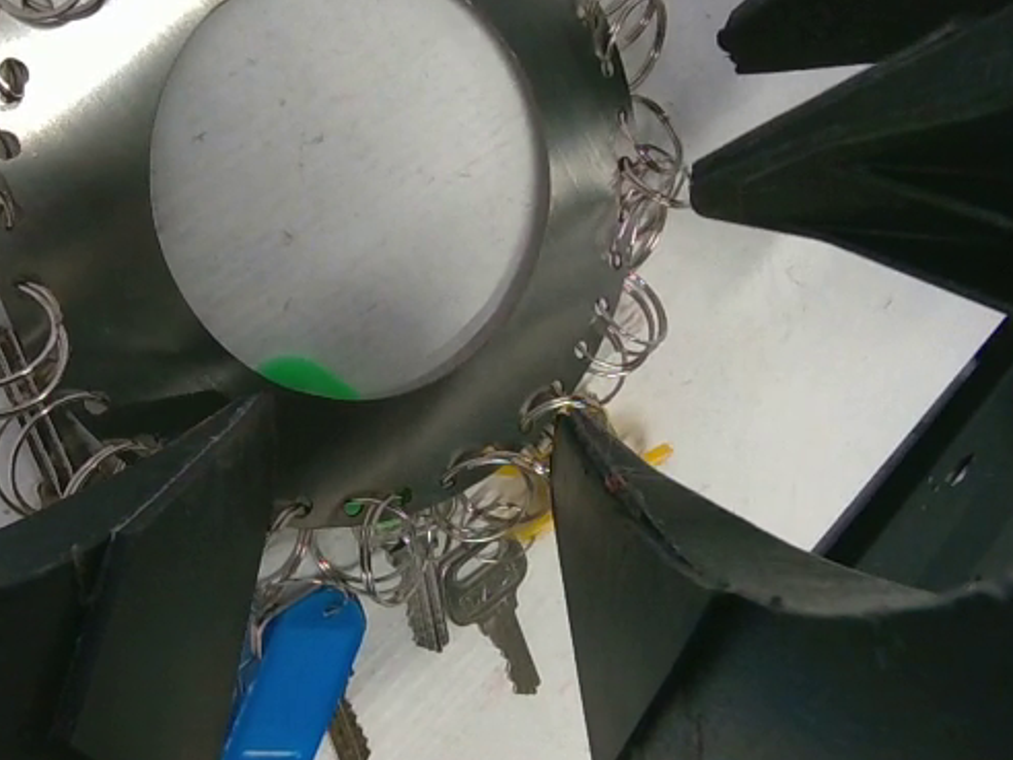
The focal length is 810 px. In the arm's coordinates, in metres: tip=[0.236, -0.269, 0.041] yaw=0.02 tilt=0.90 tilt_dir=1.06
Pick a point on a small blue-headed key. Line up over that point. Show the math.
Small blue-headed key: pixel (289, 699)
Spot straight below the gripper: (351, 392)
Gap right in the picture ≈ -0.016 m
Gap up in the picture ≈ -0.064 m
Picture right, in the arm's axes = (cos(yaw), sin(yaw)) = (cos(0.02), sin(0.02)) = (1.000, 0.020)
Picture up, in the arm's axes = (-sin(yaw), cos(yaw)) = (-0.020, 1.000)
Move = gap right × picture right + gap up × picture up = -0.016 × (1.000, 0.020) + (-0.064) × (-0.020, 1.000) = (-0.015, -0.064) m
New position = tip + move = (0.236, -0.269) + (-0.015, -0.064) = (0.221, -0.333) m
Distance to move = √((-0.015)² + (-0.064)²) = 0.066 m
Already lined up (within 0.02 m)? 0.066 ≥ 0.02, so no
